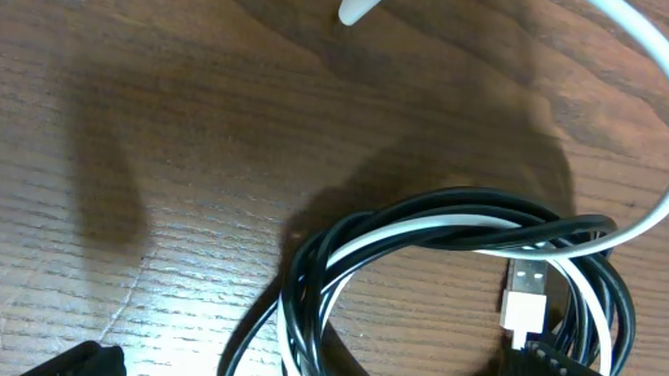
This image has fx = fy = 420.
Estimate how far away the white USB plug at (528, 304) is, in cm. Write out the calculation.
Actual span ≈ 1.4 cm
Opposite edges: (503, 303), (545, 306)
Span in pixels = sqrt((545 - 503)^2 + (306 - 303)^2) = 42 px
Depth = focal length * actual span / span in pixels = 420 * 1.4 / 42 = 14.0 cm
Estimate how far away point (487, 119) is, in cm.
13.7
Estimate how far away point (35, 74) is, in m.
0.107
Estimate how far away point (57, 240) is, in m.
0.118
